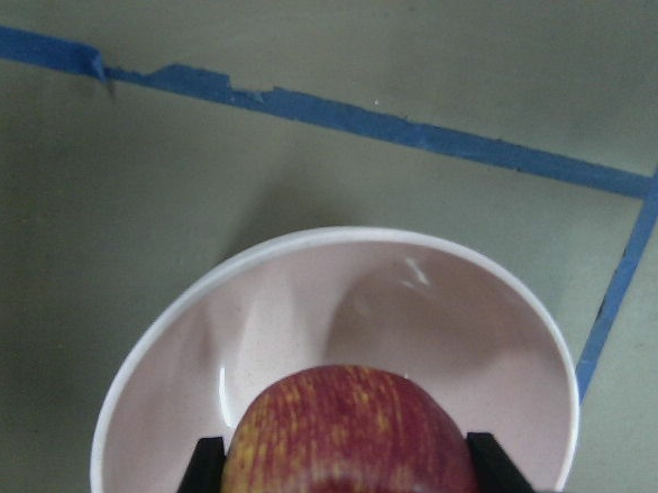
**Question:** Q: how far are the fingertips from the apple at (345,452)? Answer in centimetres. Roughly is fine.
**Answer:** 5 cm

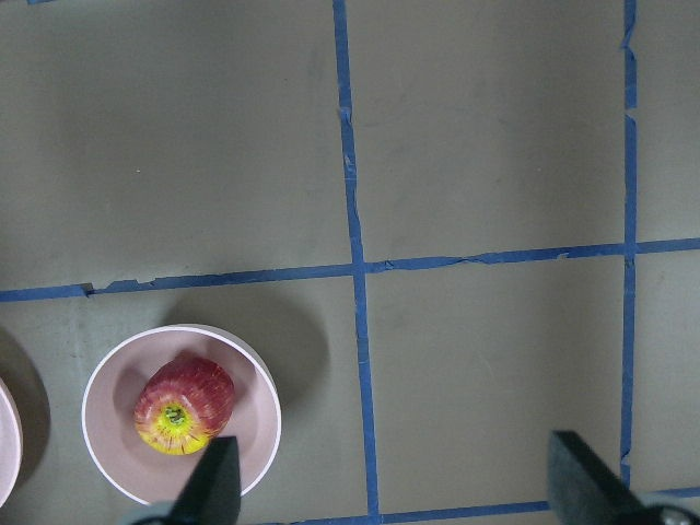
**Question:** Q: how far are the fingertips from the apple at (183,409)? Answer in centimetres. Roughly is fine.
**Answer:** 26 cm

